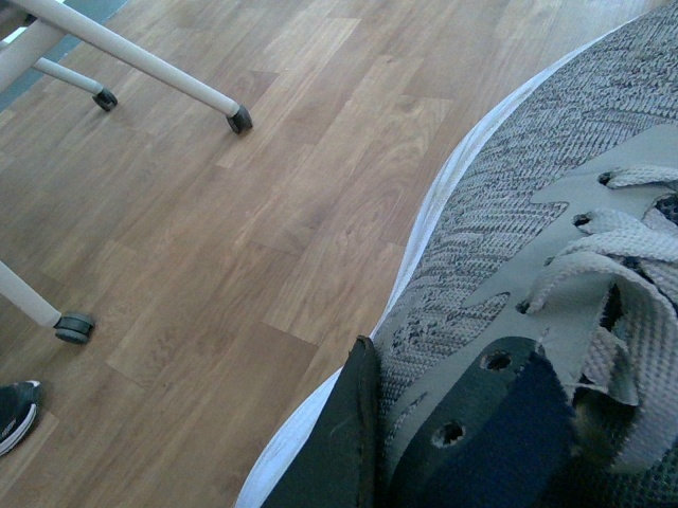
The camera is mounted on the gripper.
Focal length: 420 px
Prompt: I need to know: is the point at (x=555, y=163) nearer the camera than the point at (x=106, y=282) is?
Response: Yes.

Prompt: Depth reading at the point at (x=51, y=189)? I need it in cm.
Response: 107.2 cm or so.

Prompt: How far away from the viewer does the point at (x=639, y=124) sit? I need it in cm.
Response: Estimated at 10.4 cm.

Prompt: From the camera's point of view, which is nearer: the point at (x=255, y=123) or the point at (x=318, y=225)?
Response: the point at (x=318, y=225)

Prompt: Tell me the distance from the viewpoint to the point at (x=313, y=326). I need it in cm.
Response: 62.6 cm, roughly.

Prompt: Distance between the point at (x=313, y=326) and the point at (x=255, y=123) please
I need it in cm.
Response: Approximately 55.1 cm.

